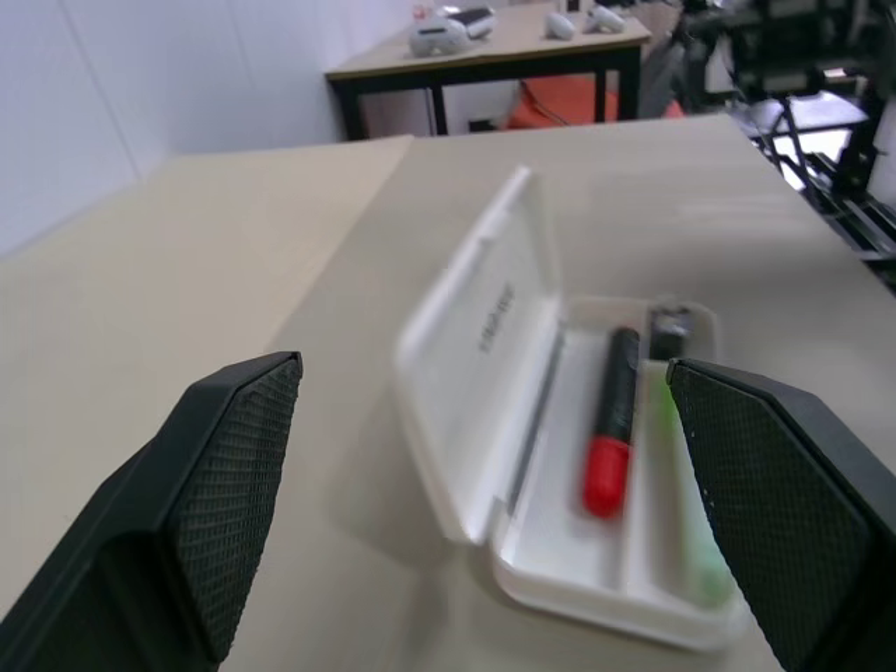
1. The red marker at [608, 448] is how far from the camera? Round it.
24 centimeters.
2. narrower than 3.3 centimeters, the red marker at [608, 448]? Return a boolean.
True
